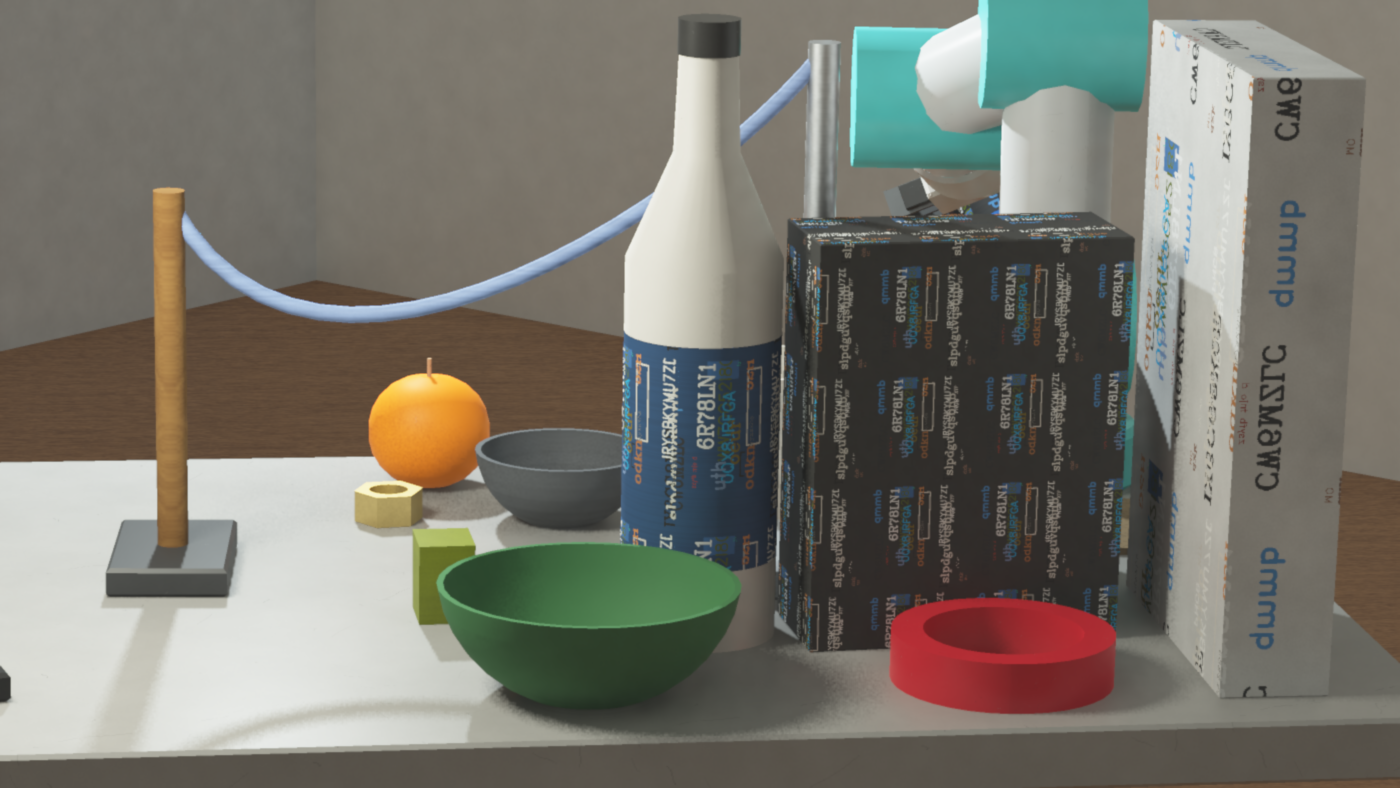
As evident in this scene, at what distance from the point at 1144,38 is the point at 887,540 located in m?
0.397

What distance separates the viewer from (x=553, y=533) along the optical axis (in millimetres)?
2031

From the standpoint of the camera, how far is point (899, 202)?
94.24 inches

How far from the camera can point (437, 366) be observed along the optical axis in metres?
5.871

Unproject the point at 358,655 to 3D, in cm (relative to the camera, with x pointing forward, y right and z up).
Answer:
(181.5, -16.3, -12.5)

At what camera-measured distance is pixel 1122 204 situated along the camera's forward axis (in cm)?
550.1

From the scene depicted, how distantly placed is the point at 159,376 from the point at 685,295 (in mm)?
296

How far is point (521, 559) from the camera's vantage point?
181.6cm

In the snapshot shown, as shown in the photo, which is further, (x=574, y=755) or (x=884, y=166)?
(x=884, y=166)

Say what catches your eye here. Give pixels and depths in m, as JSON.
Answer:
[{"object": "nut", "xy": [388, 504], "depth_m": 2.032}]

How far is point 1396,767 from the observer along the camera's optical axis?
175.9 cm

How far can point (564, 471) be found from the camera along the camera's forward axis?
6.583 ft

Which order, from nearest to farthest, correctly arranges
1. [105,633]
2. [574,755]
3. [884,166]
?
[574,755] < [105,633] < [884,166]

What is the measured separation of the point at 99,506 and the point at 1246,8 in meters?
3.489

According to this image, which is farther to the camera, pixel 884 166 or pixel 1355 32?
pixel 1355 32

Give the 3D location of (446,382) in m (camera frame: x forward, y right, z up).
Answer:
(2.102, -0.140, 0.006)

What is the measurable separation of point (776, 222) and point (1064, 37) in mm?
3797

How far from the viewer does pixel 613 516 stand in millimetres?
2067
